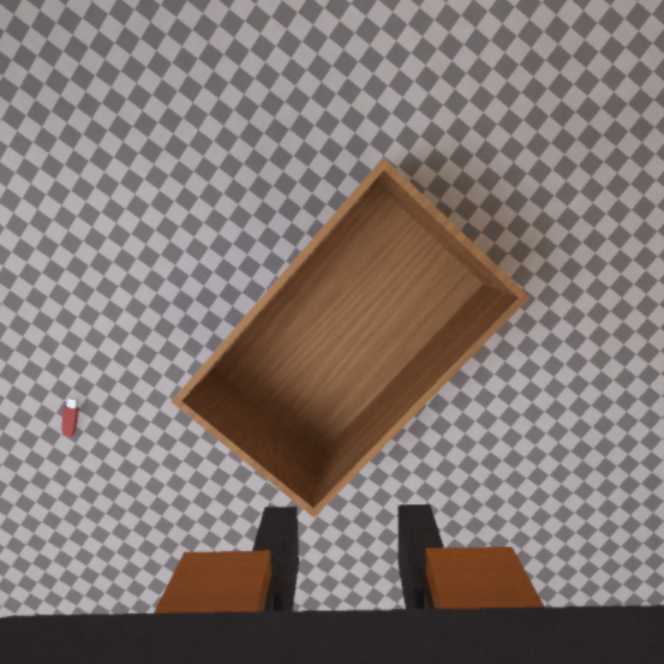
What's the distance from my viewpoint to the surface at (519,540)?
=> 16.9 inches
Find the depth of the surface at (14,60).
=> 14.4 inches
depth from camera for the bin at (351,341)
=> 15.6 inches
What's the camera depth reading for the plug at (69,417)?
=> 16.3 inches
